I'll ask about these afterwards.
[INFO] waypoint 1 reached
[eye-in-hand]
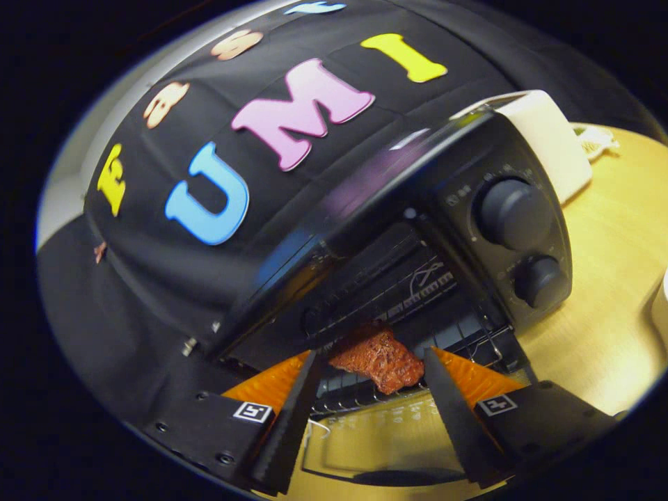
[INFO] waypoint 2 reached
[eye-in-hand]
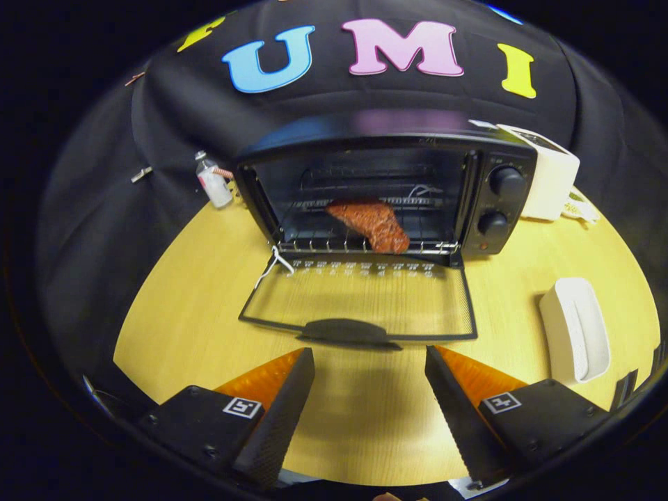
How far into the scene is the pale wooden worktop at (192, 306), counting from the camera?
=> 33.2 cm
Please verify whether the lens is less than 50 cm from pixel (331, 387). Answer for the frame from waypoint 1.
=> yes
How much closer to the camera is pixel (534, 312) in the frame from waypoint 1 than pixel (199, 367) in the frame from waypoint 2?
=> 13.5 cm
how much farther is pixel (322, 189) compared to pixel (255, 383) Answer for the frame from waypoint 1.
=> 53.3 cm
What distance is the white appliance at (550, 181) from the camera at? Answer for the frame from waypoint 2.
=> 22.7 cm
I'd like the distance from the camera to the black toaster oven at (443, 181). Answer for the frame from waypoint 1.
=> 7.9 cm
